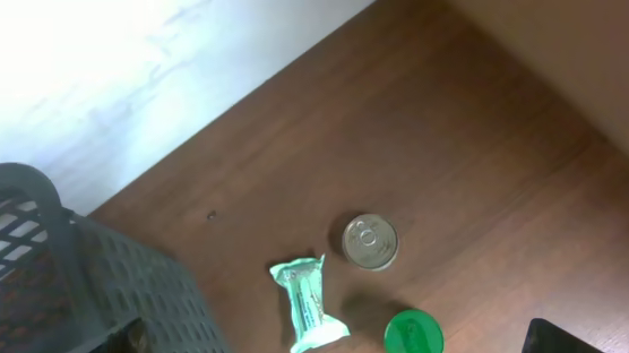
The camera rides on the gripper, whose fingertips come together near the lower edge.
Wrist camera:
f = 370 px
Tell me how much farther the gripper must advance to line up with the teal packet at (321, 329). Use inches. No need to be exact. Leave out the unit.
11
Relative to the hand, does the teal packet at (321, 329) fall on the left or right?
left
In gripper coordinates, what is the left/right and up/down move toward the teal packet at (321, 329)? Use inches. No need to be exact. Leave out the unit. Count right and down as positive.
[-1, 10]
